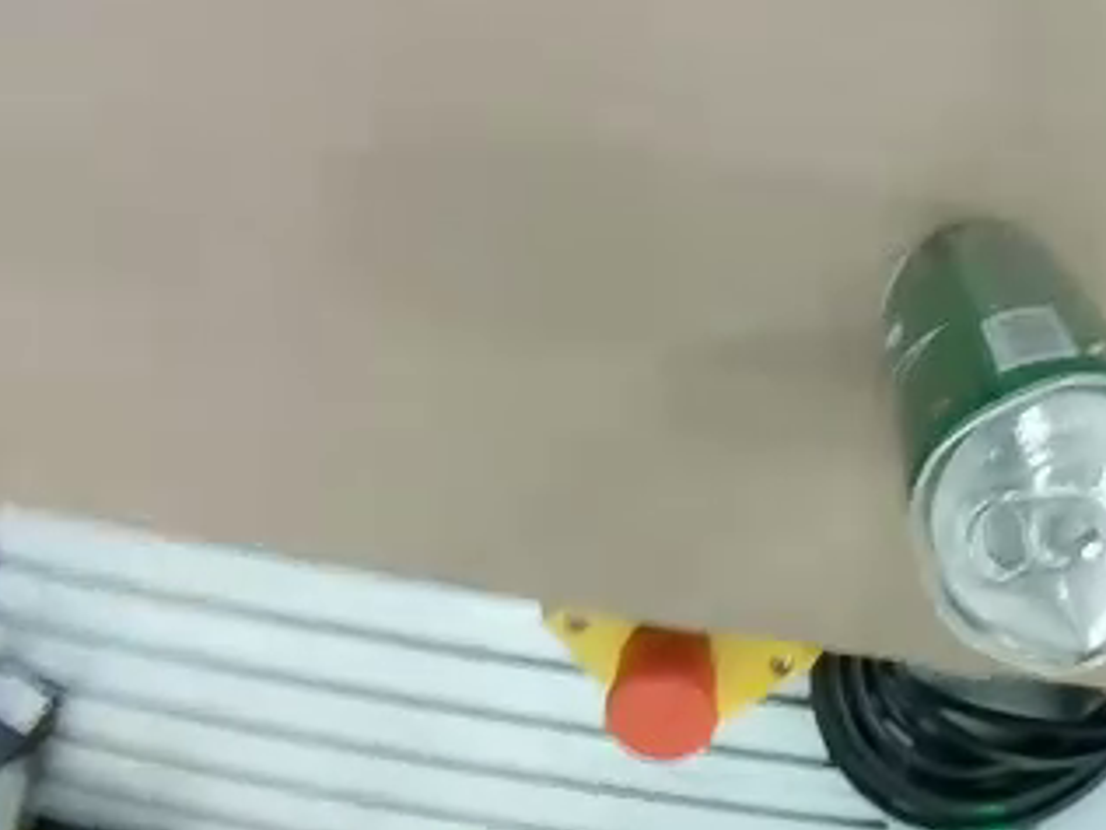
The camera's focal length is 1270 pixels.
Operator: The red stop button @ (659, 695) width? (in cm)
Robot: 3.1 centimeters.
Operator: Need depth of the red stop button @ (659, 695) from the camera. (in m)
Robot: 0.368 meters.
